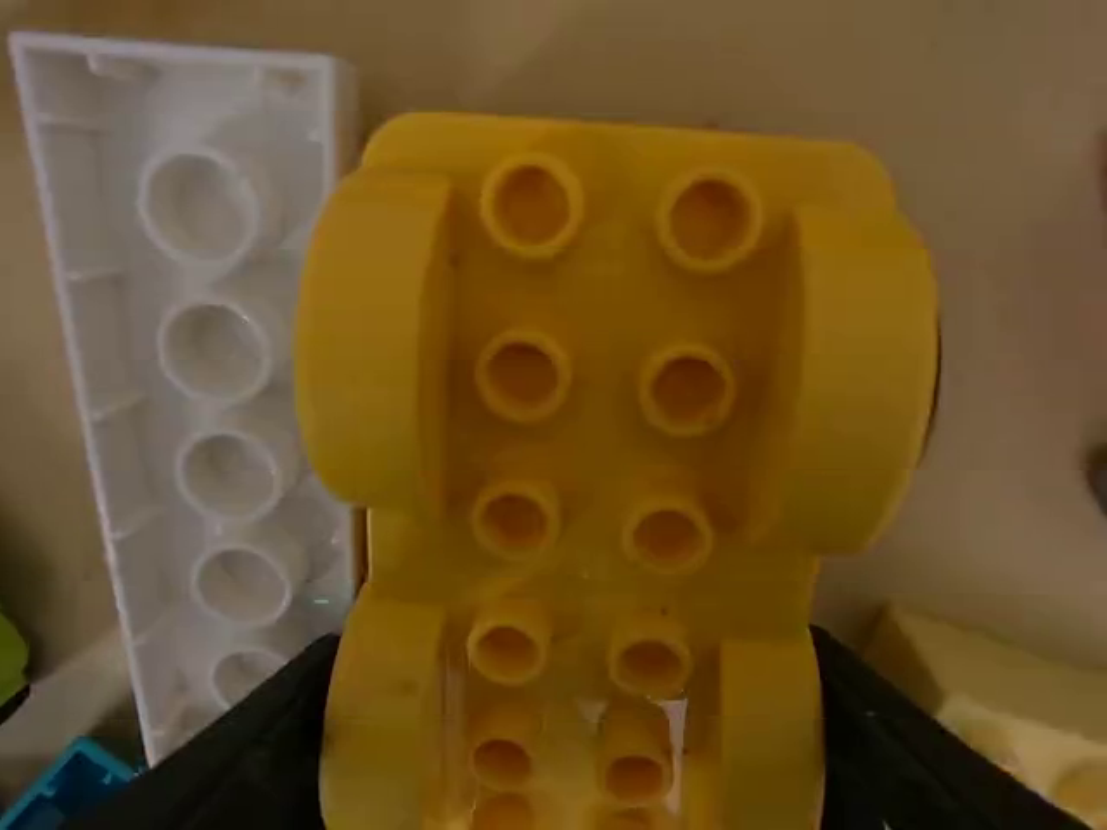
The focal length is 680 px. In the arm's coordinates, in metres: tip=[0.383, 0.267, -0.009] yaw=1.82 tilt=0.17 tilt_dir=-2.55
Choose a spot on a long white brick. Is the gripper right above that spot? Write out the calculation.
Long white brick: pixel (217, 355)
Going straight down, the gripper lands at: (571, 666)
Error right in the picture: about -0.043 m
Error up in the picture: about 0.044 m
Picture right, in the arm's axes = (cos(yaw), sin(yaw)) = (cos(1.82), sin(1.82)) = (-0.247, 0.969)
Picture up, in the arm's axes = (-sin(yaw), cos(yaw)) = (-0.969, -0.247)
Move = error right * picture right + error up * picture up = -0.043 * (-0.247, 0.969) + 0.044 * (-0.969, -0.247) = (-0.032, -0.053) m
Goal = tip + move = (0.383, 0.267) + (-0.032, -0.053) = (0.351, 0.214) m
Length of the move = sqrt((-0.032)^2 + (-0.053)^2) = 0.062 m
Lined up (within 0.02 m)? 0.062 >= 0.02, so no
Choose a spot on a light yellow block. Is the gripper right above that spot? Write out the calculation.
Light yellow block: pixel (1021, 716)
Going straight down, the gripper lands at: (571, 666)
Error right in the picture: about 0.057 m
Error up in the picture: about 0.000 m
Picture right, in the arm's axes = (cos(yaw), sin(yaw)) = (cos(1.82), sin(1.82)) = (-0.247, 0.969)
Picture up, in the arm's axes = (-sin(yaw), cos(yaw)) = (-0.969, -0.247)
Move = error right * picture right + error up * picture up = 0.057 * (-0.247, 0.969) + 0.000 * (-0.969, -0.247) = (-0.014, 0.055) m
Goal = tip + move = (0.383, 0.267) + (-0.014, 0.055) = (0.369, 0.322) m
Length of the move = sqrt((-0.014)^2 + 0.055^2) = 0.057 m
Lined up (within 0.02 m)? 0.057 >= 0.02, so no
